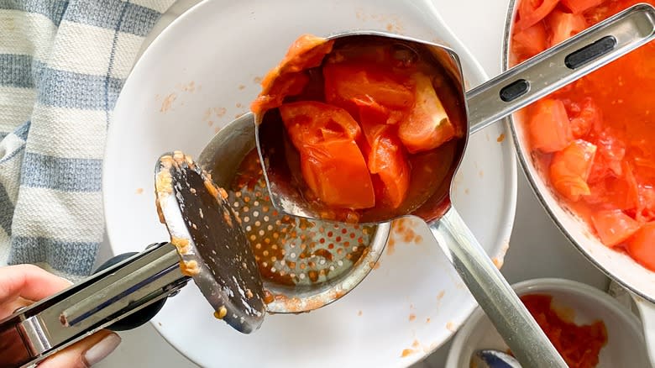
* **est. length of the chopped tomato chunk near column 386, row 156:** 4.2 centimeters.
